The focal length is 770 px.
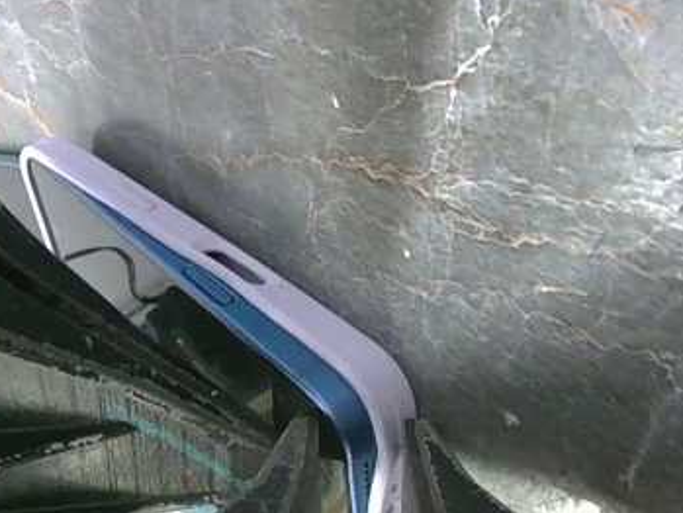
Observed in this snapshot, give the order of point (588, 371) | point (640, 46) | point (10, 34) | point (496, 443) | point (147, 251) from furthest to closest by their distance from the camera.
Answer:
point (10, 34) → point (147, 251) → point (496, 443) → point (588, 371) → point (640, 46)

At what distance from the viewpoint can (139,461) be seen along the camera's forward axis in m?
0.149

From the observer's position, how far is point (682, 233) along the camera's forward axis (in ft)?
0.308

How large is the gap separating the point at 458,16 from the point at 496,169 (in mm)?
22

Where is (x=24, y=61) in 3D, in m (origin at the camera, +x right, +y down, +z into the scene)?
(-0.098, -0.060, 0.248)

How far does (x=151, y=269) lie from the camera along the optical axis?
19.2 cm

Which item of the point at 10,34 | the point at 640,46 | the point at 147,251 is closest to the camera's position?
the point at 640,46

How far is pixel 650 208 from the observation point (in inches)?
3.78

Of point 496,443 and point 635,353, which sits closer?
point 635,353

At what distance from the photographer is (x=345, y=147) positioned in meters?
0.140

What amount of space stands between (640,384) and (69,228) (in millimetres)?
175

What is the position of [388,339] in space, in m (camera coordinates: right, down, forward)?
(0.009, 0.016, 0.149)

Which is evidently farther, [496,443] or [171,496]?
[171,496]

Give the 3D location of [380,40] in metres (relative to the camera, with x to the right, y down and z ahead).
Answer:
(0.006, -0.034, 0.124)

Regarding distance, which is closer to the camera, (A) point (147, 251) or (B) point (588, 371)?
(B) point (588, 371)

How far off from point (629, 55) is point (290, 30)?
67mm

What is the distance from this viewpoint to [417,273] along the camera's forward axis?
13.6cm

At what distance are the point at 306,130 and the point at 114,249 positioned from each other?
0.279ft

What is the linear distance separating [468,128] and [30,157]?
0.508 ft

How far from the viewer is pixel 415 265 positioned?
5.34 inches

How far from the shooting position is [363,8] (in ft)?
0.408

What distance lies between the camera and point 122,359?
138 millimetres

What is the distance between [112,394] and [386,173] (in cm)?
6.3
